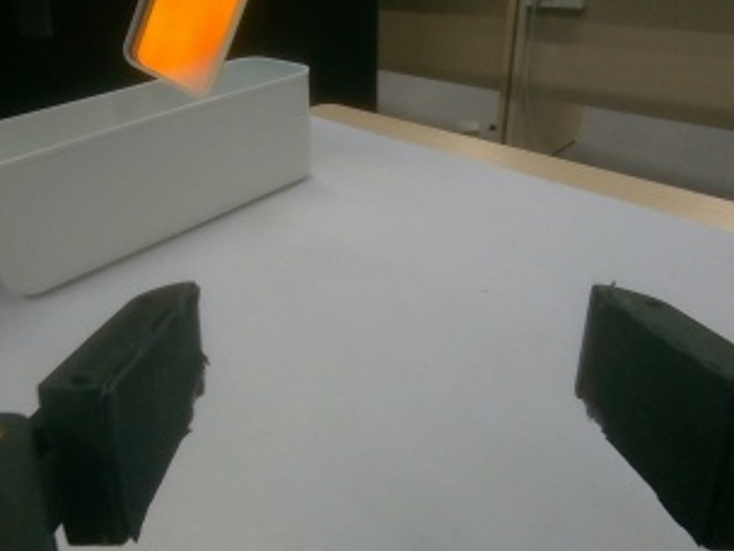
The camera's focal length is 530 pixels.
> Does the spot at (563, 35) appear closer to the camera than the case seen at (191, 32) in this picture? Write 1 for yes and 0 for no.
0
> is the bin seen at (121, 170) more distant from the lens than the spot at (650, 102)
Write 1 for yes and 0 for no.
0
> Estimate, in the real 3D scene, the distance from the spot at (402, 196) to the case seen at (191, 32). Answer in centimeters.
20.1 cm.
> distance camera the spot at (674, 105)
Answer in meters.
1.493 m.
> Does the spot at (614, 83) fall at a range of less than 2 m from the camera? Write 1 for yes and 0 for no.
1
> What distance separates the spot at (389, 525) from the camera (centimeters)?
20.6 cm.
